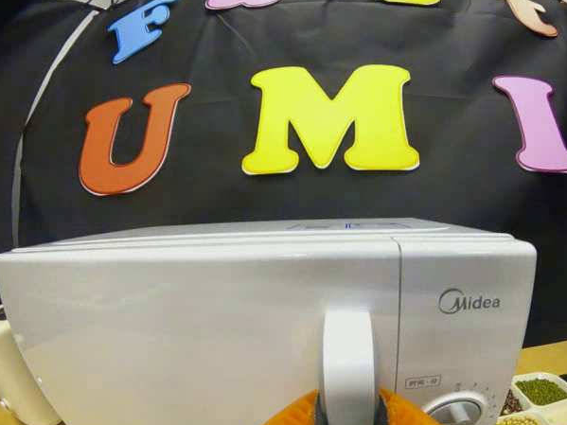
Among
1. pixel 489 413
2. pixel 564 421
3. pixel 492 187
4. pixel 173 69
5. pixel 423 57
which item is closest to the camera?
pixel 489 413

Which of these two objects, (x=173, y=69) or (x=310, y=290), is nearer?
(x=310, y=290)

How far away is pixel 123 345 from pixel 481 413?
19.9 cm

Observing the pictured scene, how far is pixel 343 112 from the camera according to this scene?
55.5cm

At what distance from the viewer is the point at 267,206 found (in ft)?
1.826

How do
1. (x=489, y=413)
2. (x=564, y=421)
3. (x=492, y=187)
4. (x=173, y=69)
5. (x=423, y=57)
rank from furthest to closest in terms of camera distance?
(x=173, y=69), (x=423, y=57), (x=492, y=187), (x=564, y=421), (x=489, y=413)

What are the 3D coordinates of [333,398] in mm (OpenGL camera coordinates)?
(16, -79, -93)

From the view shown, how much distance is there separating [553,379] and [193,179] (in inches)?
28.42

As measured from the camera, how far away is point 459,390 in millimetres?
105

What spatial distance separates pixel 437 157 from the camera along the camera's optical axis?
1.641 ft

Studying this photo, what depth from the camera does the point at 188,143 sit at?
603mm

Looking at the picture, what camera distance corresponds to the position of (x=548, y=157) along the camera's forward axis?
1.427 feet

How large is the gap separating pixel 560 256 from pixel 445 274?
21.95 inches

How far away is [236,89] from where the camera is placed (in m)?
0.604

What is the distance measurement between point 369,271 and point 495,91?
2.093 ft

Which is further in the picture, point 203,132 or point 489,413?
point 203,132

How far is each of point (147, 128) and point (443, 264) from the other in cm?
69.0

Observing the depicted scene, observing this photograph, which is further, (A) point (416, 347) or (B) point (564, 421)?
(B) point (564, 421)

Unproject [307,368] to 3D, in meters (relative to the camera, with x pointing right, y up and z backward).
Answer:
(0.008, -0.079, -0.119)

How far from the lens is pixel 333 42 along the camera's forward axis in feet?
1.908

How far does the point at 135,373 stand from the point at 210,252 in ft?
0.314

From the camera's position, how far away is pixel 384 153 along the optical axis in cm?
52.4

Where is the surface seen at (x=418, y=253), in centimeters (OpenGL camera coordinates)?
(5.4, -1.8, -11.2)
